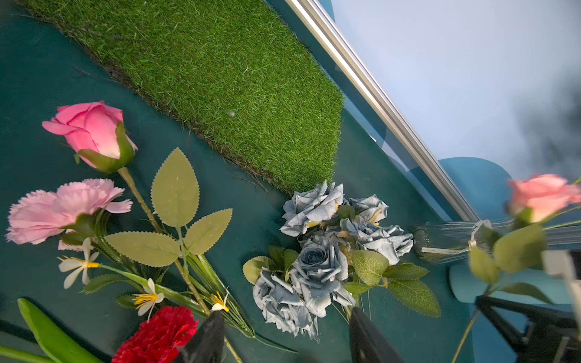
### For the next grasp on the red flower near 157,336, shift left or shift right?
A: right B: left
B

### What advance is still needed to bring the fingertips level with the pale pink carnation near 60,210?
A: 0.064 metres B: 0.007 metres C: 0.031 metres D: 0.015 metres
A

### Is the pink rosebud near 91,132 within a radius of 0.09 metres around the gripper fingertips?
A: Yes B: No
B

### Based on the wrist camera, what up or down move of the end effector aligns it with the pale pink carnation near 60,210?
Up by 0.013 metres

### Estimate the camera's range to the grey-blue flowers near 317,261.
A: 0.175 metres B: 0.249 metres C: 0.503 metres D: 0.354 metres
B

### To center the gripper on the pale pink carnation near 60,210, go left or right?
A: right B: left
B

